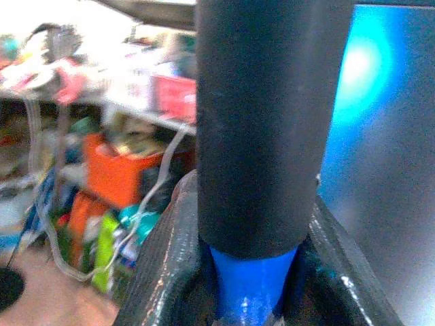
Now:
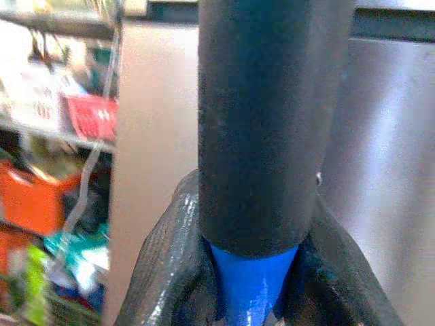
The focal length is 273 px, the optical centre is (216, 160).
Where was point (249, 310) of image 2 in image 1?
moved
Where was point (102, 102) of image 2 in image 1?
[193, 85]
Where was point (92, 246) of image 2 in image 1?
hidden
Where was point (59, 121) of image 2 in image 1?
[149, 100]
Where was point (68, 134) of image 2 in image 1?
[156, 113]
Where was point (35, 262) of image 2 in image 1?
[107, 231]
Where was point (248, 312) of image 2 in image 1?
moved
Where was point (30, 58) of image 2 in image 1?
[130, 41]
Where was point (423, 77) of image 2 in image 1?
out of view
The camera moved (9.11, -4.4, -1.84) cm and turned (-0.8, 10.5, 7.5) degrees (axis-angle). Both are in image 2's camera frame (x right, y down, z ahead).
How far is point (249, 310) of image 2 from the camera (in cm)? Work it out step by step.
In image 1: it moved, so can't triangulate
Depth by eye ~ 6.5 cm
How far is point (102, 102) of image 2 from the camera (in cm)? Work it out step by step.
In image 1: (193, 85)
Lens distortion: small
Corrected for the turn = (193, 85) rotated by (0.8, -10.5, -7.5) degrees = (131, 85)
Parallax in x = 131 - 102 = 29 px
Pixels from centre = 131 - 216 = -85 px
Depth = (focal length * move right - pixels from centre * move ahead) / parallax = (273 * 9.11 - (-85) * (-1.84)) / 29 = (2487.03 - 156.4) / 29 = 2330.63 / 29 = 80.4 cm
